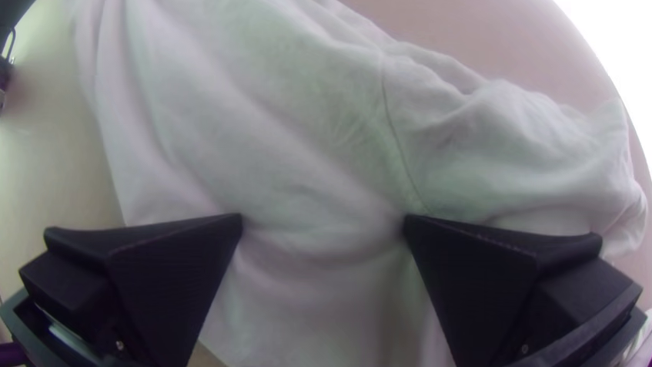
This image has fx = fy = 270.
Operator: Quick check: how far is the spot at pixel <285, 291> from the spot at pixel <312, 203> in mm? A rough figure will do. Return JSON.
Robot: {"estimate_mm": 38}
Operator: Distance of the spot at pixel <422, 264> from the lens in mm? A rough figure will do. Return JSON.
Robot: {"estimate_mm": 93}
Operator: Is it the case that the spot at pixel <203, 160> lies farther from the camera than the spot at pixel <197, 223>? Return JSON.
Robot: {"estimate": true}
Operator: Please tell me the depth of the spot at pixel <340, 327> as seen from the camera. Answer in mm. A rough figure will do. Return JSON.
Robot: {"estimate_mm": 101}
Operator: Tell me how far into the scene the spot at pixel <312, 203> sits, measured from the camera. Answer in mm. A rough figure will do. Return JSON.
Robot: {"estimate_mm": 105}
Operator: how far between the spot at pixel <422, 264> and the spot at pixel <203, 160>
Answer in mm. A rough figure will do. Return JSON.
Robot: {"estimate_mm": 99}
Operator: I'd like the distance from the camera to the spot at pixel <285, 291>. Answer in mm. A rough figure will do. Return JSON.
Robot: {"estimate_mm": 102}
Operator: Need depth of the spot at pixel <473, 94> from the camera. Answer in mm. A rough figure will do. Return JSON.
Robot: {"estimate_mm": 111}
